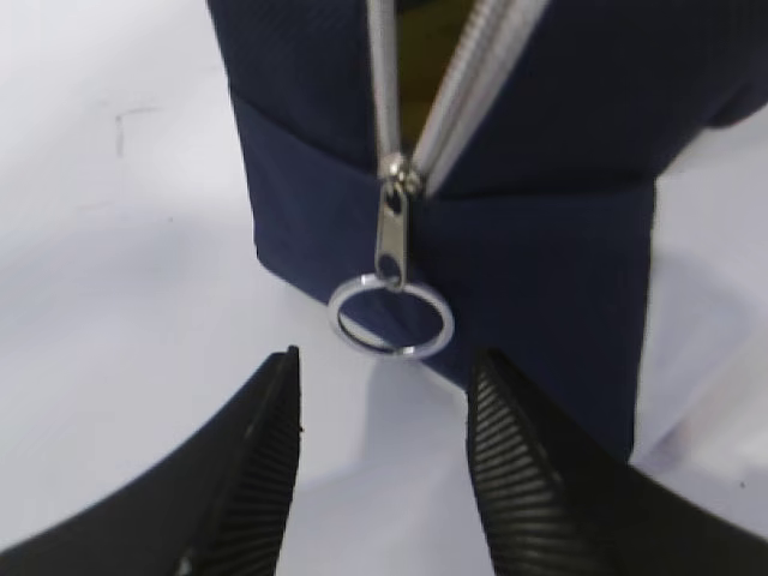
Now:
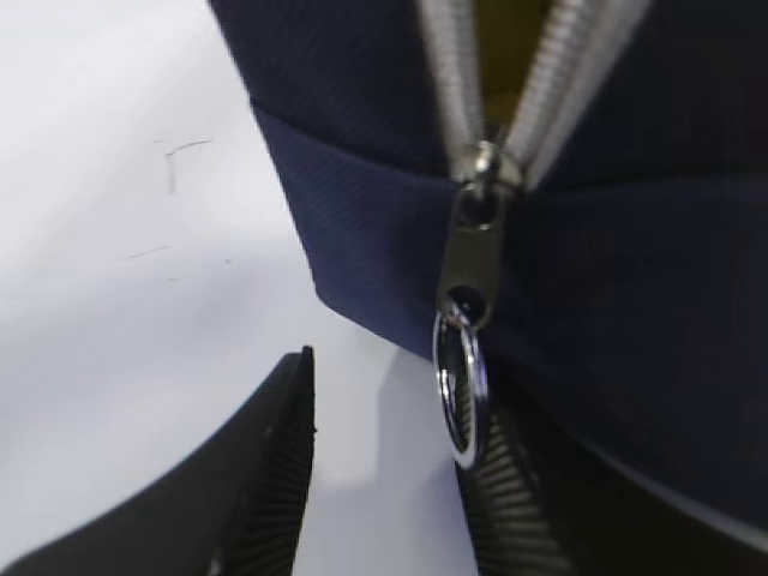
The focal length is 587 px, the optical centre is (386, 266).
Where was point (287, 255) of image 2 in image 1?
[224, 218]
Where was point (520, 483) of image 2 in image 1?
on the gripper
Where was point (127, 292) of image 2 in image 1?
[72, 238]
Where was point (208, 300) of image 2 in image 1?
[148, 251]
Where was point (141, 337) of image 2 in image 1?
[83, 278]
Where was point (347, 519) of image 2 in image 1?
hidden
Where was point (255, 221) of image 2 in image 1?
[196, 186]
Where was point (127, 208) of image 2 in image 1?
[75, 162]
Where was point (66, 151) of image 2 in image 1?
[15, 103]
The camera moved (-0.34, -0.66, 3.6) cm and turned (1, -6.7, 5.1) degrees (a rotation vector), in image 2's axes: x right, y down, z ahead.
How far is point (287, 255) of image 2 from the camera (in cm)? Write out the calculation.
Same point in image 1: (224, 218)
Lens distortion: small
With the camera's turn undone = (224, 218) rotated by (-1, 6.7, -5.1) degrees = (293, 241)
Disparity in y = 241 - 255 = -14 px
Pixels from centre = 241 - 266 = -25 px
Depth = (focal length * move down - pixels from centre * move ahead) / disparity = (587 * (-0.66) - (-25) * 3.6) / (-14) = (-387.42 - (-90)) / (-14) = -297.42 / (-14) = 21.2 cm
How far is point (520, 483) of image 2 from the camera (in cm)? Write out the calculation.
Same point in image 1: it moves with the camera, so can't triangulate
Depth ~ 7.4 cm
